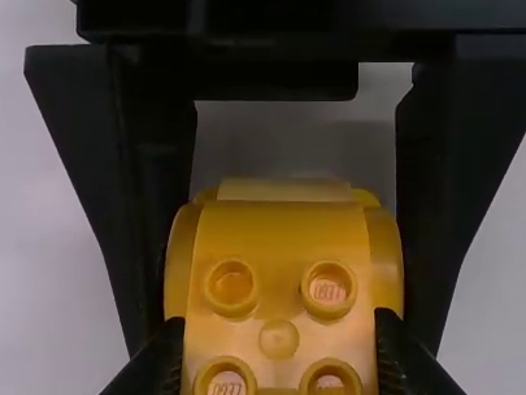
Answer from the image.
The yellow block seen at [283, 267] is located 0.6in from the end effector's fingertips.
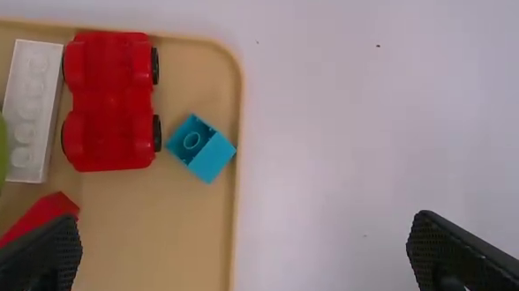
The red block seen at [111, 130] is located 6.4in from the end effector's fingertips.
